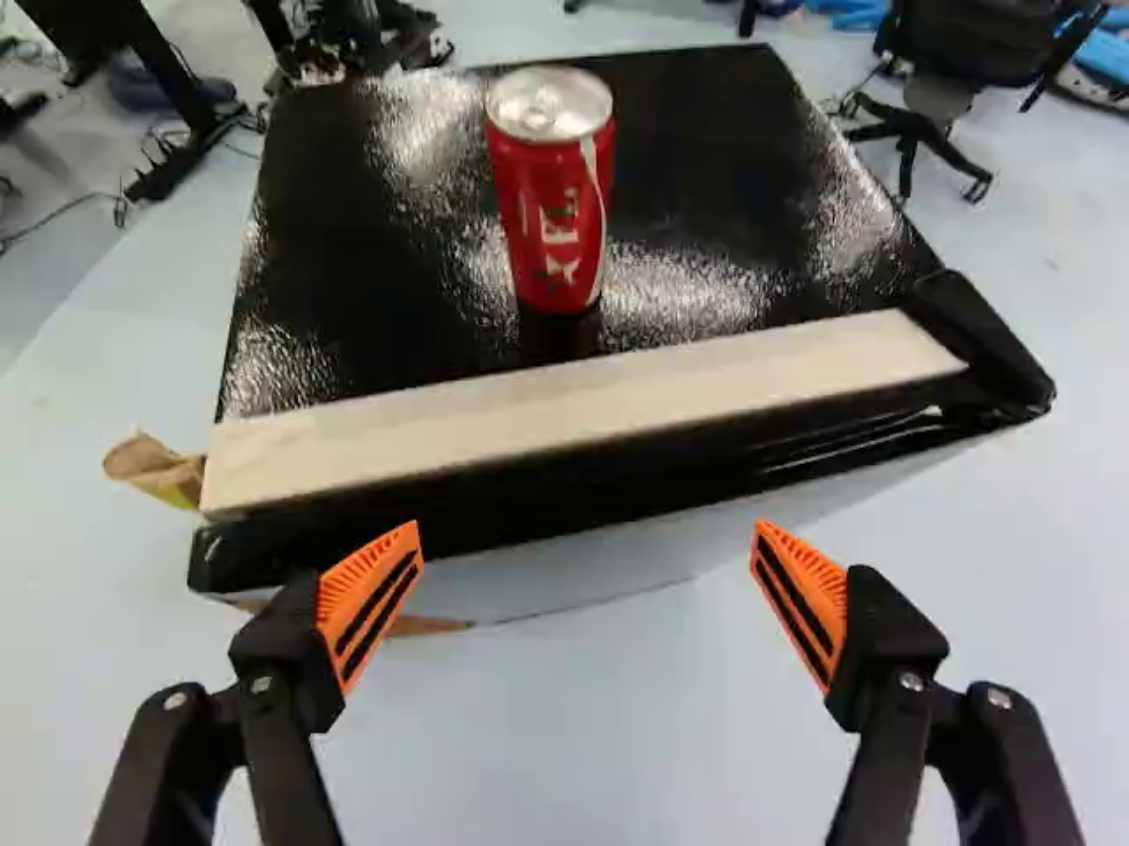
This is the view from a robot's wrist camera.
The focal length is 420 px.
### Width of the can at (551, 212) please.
0.056 meters

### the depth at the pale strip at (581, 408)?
0.234 meters

